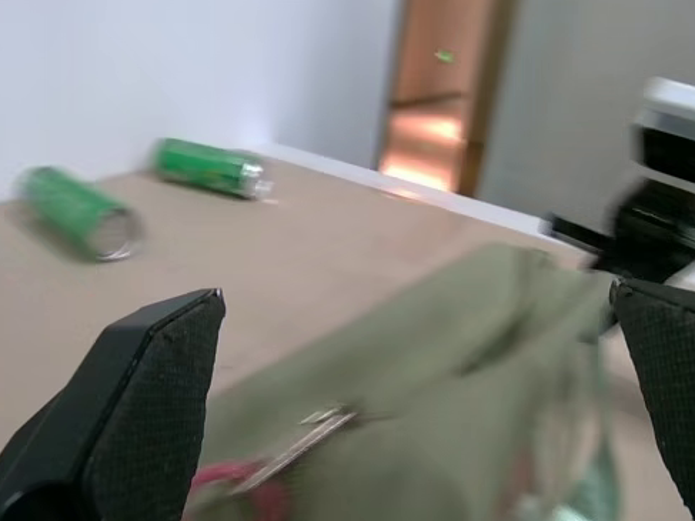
Quick check: how far is the spot at pixel (x=314, y=164) from the spot at pixel (x=134, y=353)?
[A] 175.7 centimetres
[B] 81.5 centimetres
B
Which is farther out, the spot at pixel (x=314, y=164) or the spot at pixel (x=648, y=393)?
[A] the spot at pixel (x=648, y=393)
[B] the spot at pixel (x=314, y=164)
B
How far does the camera sit from the spot at pixel (x=137, y=250)?
[A] 6.3 centimetres
[B] 12.9 centimetres
[C] 26.6 centimetres
[D] 54.6 centimetres
D
In this picture, how far from the camera is the spot at pixel (x=102, y=253)?
[A] 50.7 centimetres
[B] 27.2 centimetres
A
Order the spot at pixel (x=56, y=420) and the spot at pixel (x=371, y=196) by distance to the camera: which is closest?
[A] the spot at pixel (x=371, y=196)
[B] the spot at pixel (x=56, y=420)
B
